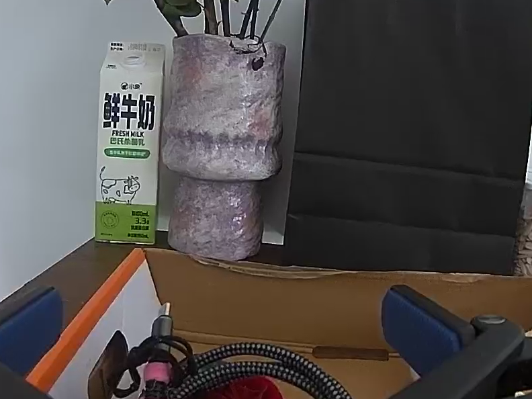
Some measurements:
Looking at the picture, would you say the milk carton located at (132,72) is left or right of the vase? left
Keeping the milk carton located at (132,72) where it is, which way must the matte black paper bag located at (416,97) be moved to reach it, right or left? left
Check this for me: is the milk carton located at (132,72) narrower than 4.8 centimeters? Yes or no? no
